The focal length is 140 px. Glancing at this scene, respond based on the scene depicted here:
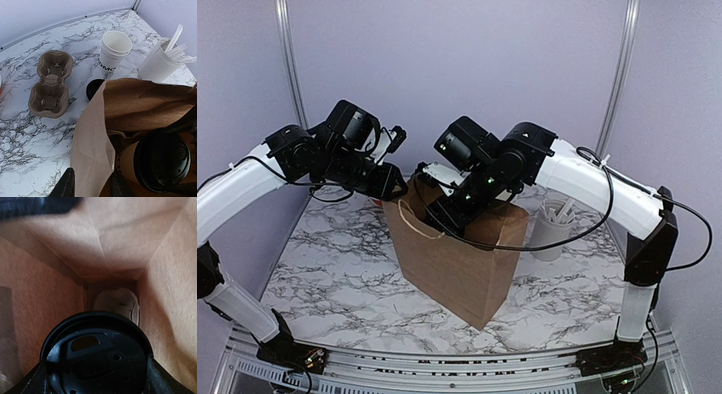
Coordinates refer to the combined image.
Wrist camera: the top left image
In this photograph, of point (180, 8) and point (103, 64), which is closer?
point (103, 64)

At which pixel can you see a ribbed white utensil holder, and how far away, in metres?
(160, 65), 0.396 metres

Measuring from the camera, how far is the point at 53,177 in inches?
12.52

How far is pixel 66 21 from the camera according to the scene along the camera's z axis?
0.535 metres

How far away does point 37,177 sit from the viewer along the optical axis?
1.005 feet

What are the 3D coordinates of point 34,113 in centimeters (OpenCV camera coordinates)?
(-16.2, 3.7, 32.6)

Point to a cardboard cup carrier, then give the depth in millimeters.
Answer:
(50,84), 366 millimeters

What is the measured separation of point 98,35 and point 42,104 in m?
0.361

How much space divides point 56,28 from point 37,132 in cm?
41.6

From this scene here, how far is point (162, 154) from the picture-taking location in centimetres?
14.0

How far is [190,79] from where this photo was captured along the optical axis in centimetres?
56.9

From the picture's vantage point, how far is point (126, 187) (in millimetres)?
64

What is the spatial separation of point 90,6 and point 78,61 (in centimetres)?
32.4

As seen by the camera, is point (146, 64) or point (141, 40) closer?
point (146, 64)

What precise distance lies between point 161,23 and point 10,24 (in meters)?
0.744

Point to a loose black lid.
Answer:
(93, 88)

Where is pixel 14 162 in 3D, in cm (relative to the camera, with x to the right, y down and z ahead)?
(-23.1, 17.8, 30.6)

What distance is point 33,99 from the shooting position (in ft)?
1.119

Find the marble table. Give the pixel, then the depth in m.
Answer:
(6, 139), 0.324 m

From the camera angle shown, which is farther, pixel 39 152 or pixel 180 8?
pixel 180 8

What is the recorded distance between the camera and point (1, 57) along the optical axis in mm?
411
